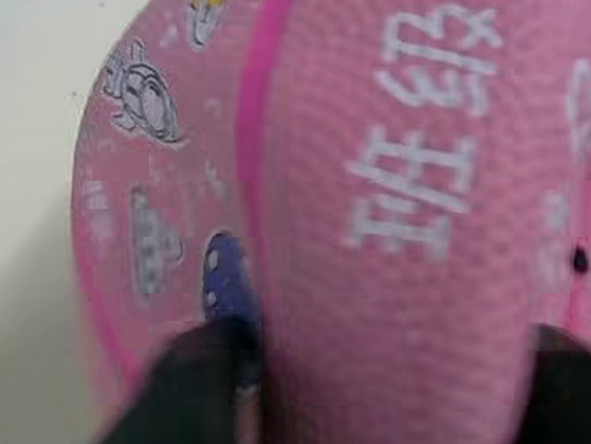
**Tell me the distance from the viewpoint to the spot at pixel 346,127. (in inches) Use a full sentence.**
The spot at pixel 346,127 is at a depth of 2.7 inches.

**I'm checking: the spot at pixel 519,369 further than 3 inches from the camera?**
No.

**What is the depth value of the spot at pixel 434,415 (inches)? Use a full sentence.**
The depth of the spot at pixel 434,415 is 2.5 inches.

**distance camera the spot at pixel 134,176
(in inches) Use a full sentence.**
From the viewpoint of this photo, the spot at pixel 134,176 is 5.1 inches away.

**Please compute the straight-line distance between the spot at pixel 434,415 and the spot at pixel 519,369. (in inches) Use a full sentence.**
The distance of the spot at pixel 434,415 from the spot at pixel 519,369 is about 0.4 inches.

